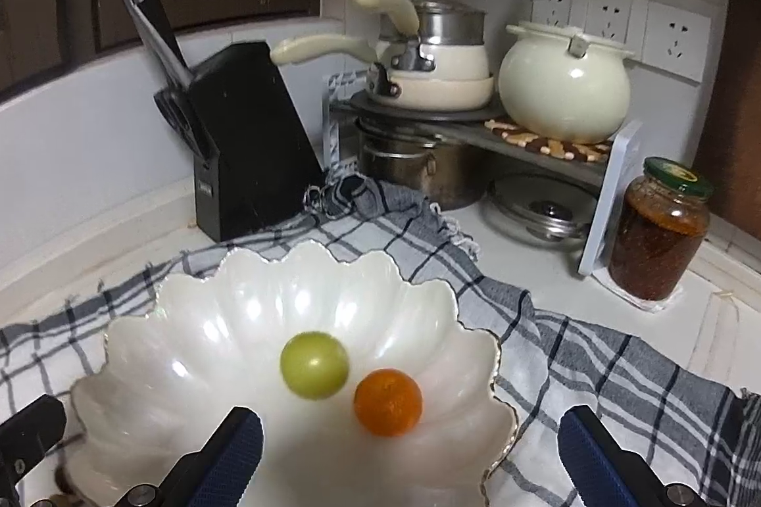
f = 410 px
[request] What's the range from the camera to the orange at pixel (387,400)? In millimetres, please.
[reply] 252 millimetres
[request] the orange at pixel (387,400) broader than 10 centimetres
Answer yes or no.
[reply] no
